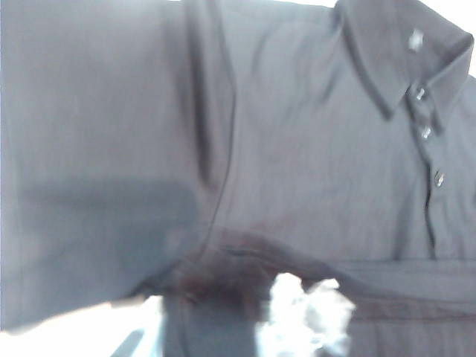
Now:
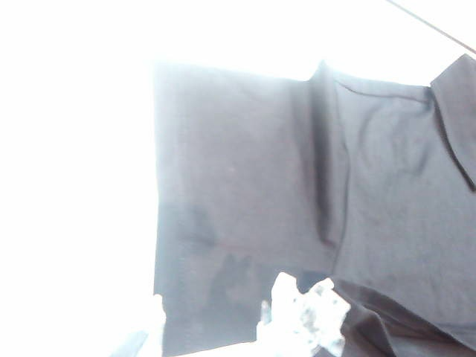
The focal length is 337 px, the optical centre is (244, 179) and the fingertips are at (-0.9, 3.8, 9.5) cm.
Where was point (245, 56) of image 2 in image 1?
out of view
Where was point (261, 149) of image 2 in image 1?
[120, 82]
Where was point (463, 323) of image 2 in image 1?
[373, 258]
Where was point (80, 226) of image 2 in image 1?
out of view
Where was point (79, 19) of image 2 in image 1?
out of view
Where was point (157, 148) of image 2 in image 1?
out of view
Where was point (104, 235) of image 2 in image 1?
out of view
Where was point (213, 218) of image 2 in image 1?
[49, 166]
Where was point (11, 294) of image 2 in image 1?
out of view
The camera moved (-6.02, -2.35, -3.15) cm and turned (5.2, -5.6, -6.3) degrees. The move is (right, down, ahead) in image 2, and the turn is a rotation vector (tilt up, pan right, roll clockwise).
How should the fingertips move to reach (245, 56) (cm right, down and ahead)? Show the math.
Same point in image 1: out of view, so can't triangulate
Estimated depth ≈ 25.8 cm
Right of the camera = (x − centre x) × depth / focal length = (245 − 244) × 25.8 / 337 = 0.1 cm
Down from the camera = (y − centre y) × depth / focal length = (56 − 179) × 25.8 / 337 = -9.4 cm
Offset = (right, down, depth) − fingertips = (0.1, -9.4, 25.8) − (-0.9, 3.8, 9.5) = (1.0, -13.2, 16.3) cm
Is that point where the fingertips would close? no
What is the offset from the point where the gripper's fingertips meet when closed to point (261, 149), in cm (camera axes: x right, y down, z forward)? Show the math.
Same point in image 1: (120, 82)
Lens distortion: small
Without the rotation = (120, 82) rotated by (-5.2, 5.6, 6.3) degrees = (168, 106)
Disparity in x = 168 − 261 = -93 px
Pixels from centre = 168 − 244 = -76 px
Depth = (focal length × move right − pixels from centre × move ahead) / disparity = (337 × (-6.02) − (-76) × (-3.15)) / (-93) = (-2028.74 − 239.4) / (-93) = -2268.14 / (-93) = 24.4 cm
Right of the camera = (x − centre x) × depth / focal length = (261 − 244) × 24.4 / 337 = 1.2 cm
Down from the camera = (y − centre y) × depth / focal length = (149 − 179) × 24.4 / 337 = -2.2 cm
Offset = (right, down, depth) − fingertips = (1.2, -2.2, 24.4) − (-0.9, 3.8, 9.5) = (2.1, -6.0, 14.9) cm
Is that point where the fingertips would close? no
